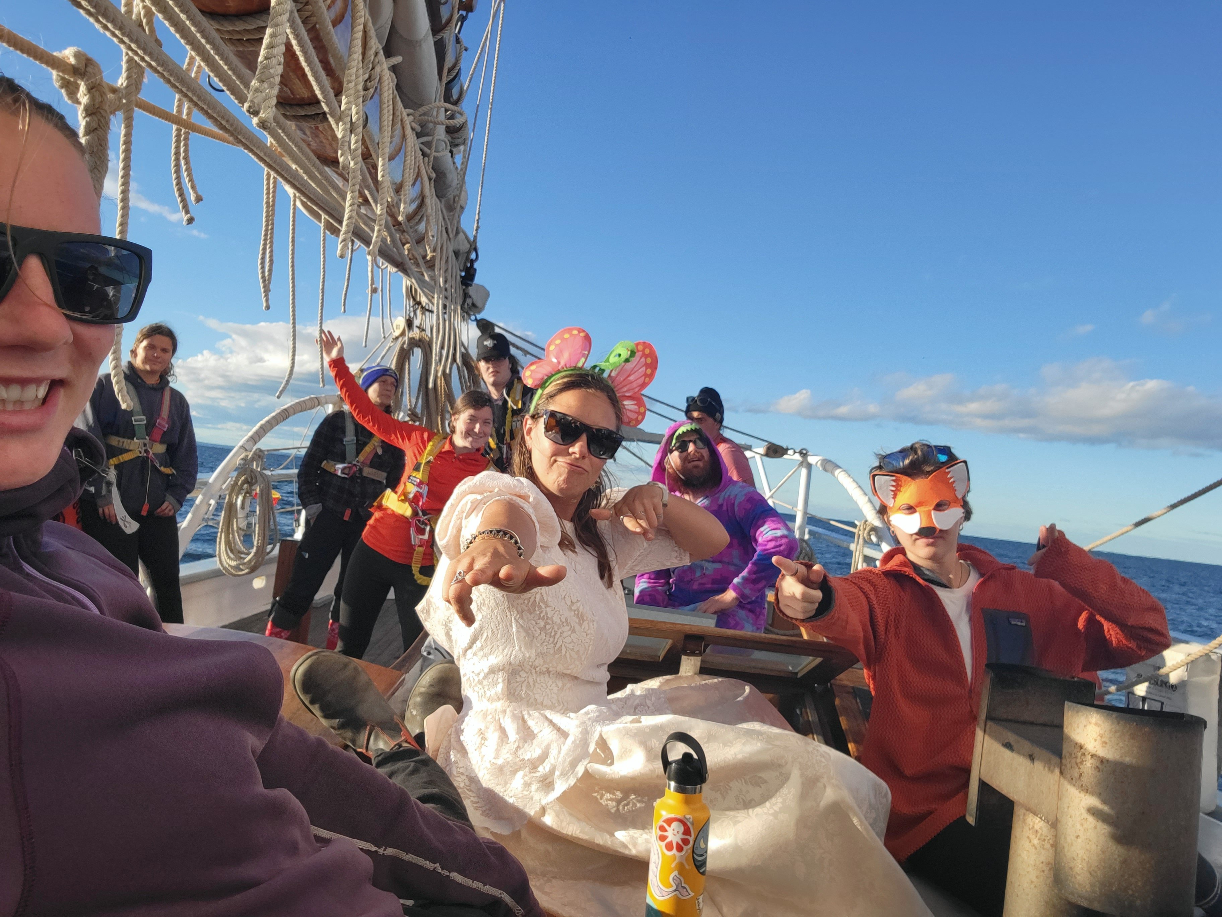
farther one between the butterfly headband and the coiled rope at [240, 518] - The coiled rope
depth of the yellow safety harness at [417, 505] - 262 centimetres
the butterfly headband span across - 29 centimetres
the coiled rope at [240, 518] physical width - 25 centimetres
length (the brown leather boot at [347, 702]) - 28 centimetres
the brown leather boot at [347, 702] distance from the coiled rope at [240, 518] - 247 centimetres
